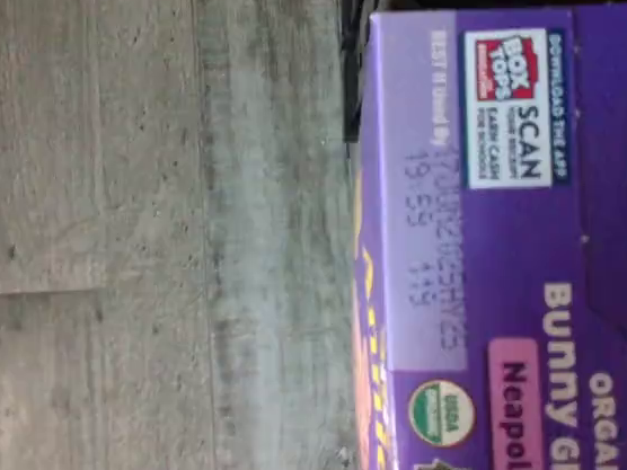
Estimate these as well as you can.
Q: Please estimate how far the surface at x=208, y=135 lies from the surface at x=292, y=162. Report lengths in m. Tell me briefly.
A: About 0.052 m, straight-line.
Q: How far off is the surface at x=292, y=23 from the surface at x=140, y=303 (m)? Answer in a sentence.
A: I'd say 0.187 m.
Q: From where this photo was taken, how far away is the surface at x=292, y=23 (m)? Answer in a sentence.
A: Its depth is about 0.406 m.
